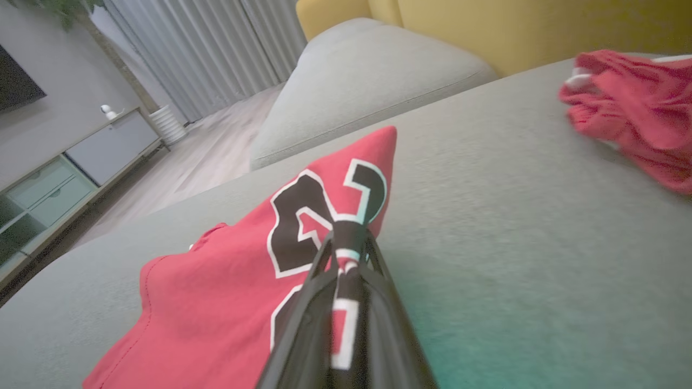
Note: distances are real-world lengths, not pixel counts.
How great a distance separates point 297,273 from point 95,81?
140.04 inches

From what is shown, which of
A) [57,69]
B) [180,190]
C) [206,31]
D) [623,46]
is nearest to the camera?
[623,46]

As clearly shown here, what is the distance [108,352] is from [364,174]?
0.211 m

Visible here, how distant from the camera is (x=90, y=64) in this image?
240.9cm

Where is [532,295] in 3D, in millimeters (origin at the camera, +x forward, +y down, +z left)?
(127, 39, -90)

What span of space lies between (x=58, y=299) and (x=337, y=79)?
66.3cm

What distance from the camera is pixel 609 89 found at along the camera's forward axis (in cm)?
16.3

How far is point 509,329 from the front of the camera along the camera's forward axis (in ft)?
0.397

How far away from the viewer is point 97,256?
0.370 m

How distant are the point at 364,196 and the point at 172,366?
0.138m

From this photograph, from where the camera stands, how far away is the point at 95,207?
219.6cm

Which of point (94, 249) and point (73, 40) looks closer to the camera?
point (94, 249)

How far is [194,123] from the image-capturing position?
346.9cm

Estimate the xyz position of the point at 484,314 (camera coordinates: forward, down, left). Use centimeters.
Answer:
(12.9, 4.8, -6.7)

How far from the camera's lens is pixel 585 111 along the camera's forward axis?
179 millimetres

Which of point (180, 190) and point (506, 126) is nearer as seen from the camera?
point (506, 126)

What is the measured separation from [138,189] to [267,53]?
2149 mm

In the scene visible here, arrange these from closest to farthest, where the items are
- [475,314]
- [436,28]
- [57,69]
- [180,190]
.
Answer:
[475,314], [436,28], [180,190], [57,69]

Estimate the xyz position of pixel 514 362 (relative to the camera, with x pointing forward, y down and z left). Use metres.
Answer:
(0.112, 0.063, -0.072)

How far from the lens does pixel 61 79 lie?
2.126 m

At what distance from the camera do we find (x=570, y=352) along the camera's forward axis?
4.23 inches

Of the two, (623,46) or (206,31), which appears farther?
(206,31)

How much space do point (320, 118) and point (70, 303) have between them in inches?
18.76
